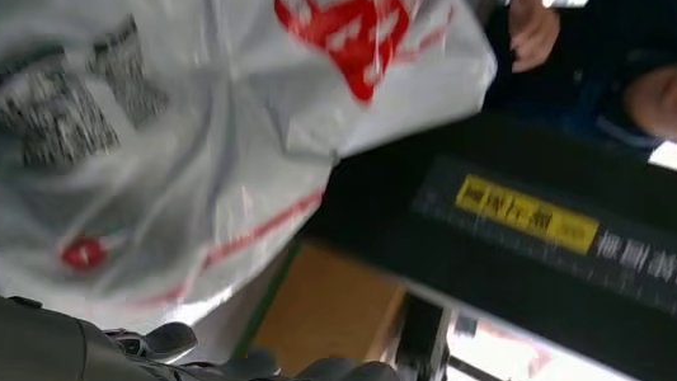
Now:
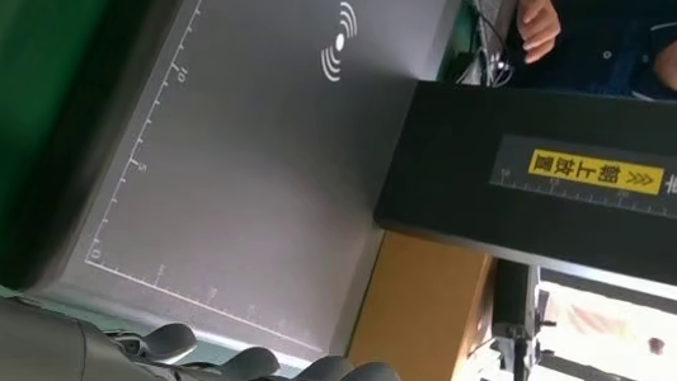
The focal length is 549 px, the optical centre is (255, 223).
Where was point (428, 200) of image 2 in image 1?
[344, 215]
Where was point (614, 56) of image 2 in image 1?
[583, 80]
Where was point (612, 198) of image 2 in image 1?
[538, 249]
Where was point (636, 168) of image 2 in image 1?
[571, 218]
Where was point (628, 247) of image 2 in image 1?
[545, 306]
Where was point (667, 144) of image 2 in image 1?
[608, 197]
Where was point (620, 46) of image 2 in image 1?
[591, 70]
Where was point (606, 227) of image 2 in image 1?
[526, 280]
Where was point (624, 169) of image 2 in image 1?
[557, 218]
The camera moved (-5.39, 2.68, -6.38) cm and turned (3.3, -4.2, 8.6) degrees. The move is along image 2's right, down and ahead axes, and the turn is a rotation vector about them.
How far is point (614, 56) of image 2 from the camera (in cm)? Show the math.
Match in image 1: (583, 80)
Lens distortion: small
With the camera's turn undone = (583, 80) rotated by (-3.3, 4.2, -8.6) degrees = (610, 56)
Disparity in x = 610 − 614 = -4 px, too small to triangulate
Depth by eye ≈ 96.0 cm
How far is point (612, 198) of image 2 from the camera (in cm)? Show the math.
Match in image 1: (538, 249)
Lens distortion: small
With the camera's turn undone = (538, 249) rotated by (-3.3, 4.2, -8.6) degrees = (595, 235)
Disparity in y = 235 − 198 = 37 px
Pixels from centre = 235 − 223 = 12 px
Depth = (focal length × move down − pixels from centre × move ahead) ÷ disparity = (549 × 2.68 − 12 × (-6.38)) ÷ 37 = (1471.32 − (-76.56)) ÷ 37 = 1547.88 ÷ 37 = 41.8 cm
